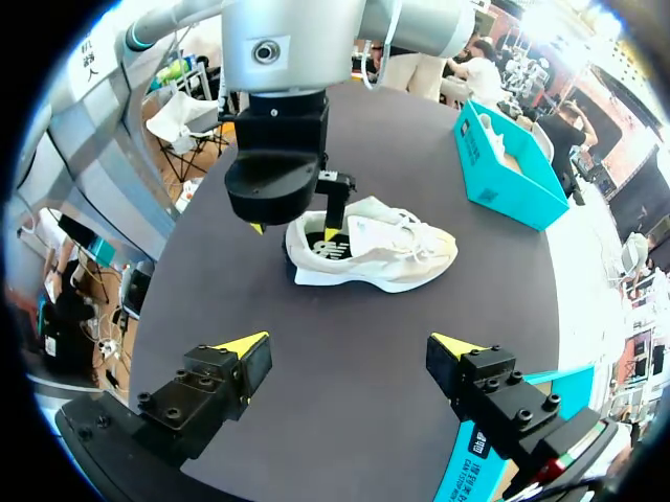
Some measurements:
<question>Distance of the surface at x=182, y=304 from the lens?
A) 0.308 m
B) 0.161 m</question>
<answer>A)</answer>
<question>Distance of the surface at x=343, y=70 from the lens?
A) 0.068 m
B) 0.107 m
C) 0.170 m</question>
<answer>B)</answer>
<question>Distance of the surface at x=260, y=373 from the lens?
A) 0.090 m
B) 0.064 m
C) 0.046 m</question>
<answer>A)</answer>
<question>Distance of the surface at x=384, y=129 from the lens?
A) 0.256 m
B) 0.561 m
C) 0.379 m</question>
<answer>B)</answer>
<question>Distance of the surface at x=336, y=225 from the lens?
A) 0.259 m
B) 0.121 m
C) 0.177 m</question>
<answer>A)</answer>
